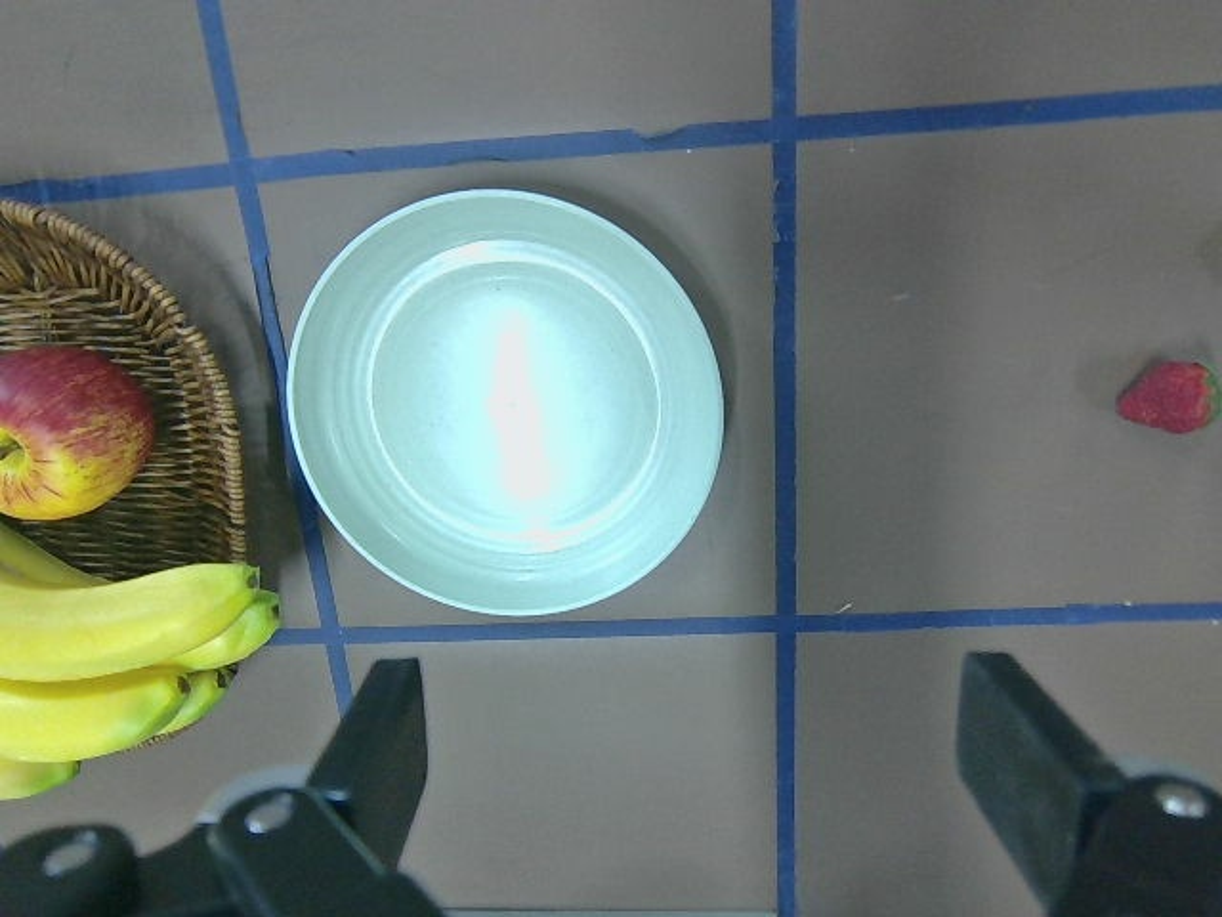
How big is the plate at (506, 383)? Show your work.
Actual size ≈ 19.5 cm
Edges: (287, 402), (722, 402)
Size in pixels = 722 − 287 = 435 px
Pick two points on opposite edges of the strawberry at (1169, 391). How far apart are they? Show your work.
Actual size ≈ 3.0 cm
Edges: (1169, 362), (1169, 430)
Size in pixels = 430 − 362 = 68 px
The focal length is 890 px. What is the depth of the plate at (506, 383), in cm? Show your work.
Distance from the camera = focal length × actual size ÷ size in pixels = 890 × 19.5 ÷ 435 = 39.9 cm
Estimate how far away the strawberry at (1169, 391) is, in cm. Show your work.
Distance from the camera = focal length × actual size ÷ size in pixels = 890 × 3.0 ÷ 68 = 39.3 cm
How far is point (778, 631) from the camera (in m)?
0.46
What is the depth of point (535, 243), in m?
0.38
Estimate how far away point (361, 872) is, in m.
0.08
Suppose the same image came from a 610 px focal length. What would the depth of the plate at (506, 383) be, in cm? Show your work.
Distance from the camera = focal length × actual size ÷ size in pixels = 610 × 19.5 ÷ 435 = 27.3 cm
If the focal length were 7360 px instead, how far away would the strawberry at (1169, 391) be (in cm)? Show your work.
Distance from the camera = focal length × actual size ÷ size in pixels = 7360 × 3.0 ÷ 68 = 324.7 cm
